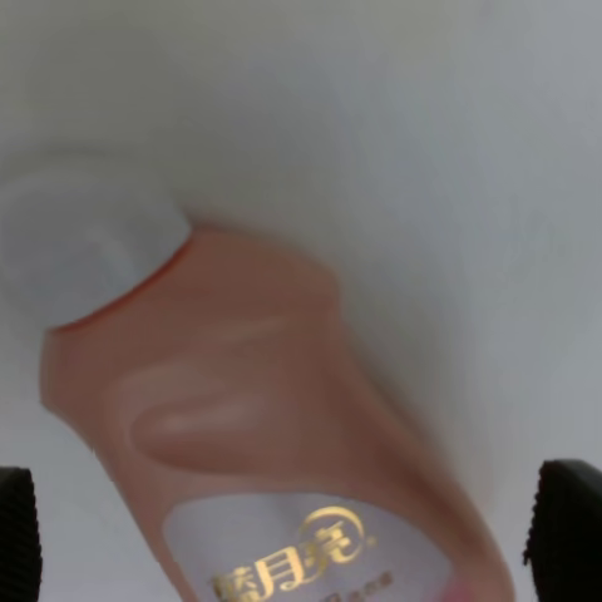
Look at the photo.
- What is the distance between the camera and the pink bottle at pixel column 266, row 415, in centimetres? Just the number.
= 12.2
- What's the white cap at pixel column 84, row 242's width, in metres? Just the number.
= 0.024
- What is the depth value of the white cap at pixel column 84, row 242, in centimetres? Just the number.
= 11.8
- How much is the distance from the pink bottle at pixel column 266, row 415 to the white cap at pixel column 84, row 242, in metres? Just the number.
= 0.040
